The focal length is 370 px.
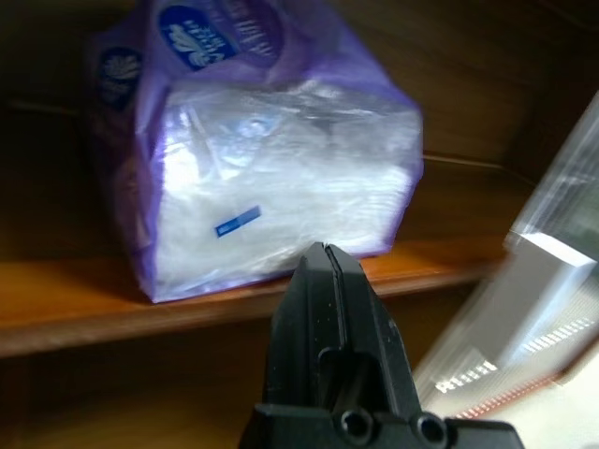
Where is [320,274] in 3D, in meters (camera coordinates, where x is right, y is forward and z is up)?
(0.005, 0.091, -0.012)

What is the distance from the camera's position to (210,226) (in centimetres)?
10.6

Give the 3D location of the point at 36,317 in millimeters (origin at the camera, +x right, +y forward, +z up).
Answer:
(-73, 101, -25)

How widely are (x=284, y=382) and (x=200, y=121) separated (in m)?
0.066

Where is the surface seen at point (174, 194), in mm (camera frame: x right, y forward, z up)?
(-32, 93, 8)

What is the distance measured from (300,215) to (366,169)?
2.7cm

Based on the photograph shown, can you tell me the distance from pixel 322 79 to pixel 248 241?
0.175 ft

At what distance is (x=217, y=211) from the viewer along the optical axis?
0.102 meters

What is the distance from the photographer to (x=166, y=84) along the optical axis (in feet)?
0.307

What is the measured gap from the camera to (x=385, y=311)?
3.38 inches

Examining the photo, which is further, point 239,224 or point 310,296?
point 239,224

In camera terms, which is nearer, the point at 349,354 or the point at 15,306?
the point at 349,354

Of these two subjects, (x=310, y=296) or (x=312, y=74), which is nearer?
(x=310, y=296)

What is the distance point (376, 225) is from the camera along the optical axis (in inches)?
5.24

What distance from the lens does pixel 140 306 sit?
0.346 feet

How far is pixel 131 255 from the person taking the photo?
0.340 ft

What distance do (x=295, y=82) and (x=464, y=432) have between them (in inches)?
3.80

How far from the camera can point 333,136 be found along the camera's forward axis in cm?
10.4

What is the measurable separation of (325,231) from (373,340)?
5.0 centimetres

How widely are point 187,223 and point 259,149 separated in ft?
0.094

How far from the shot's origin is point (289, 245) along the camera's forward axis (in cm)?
11.2
